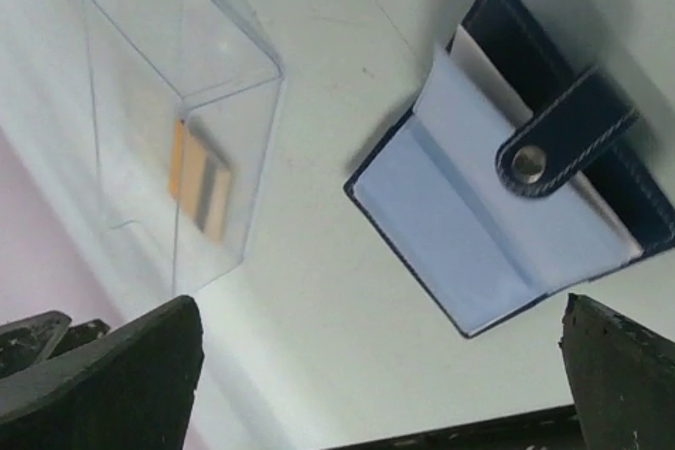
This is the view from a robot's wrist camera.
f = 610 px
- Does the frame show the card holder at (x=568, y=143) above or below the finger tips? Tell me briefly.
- The card holder at (x=568, y=143) appears above the finger tips in the frame.
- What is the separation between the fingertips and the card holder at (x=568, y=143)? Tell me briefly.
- Close to 74 millimeters.
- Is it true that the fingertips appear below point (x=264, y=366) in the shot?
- No.
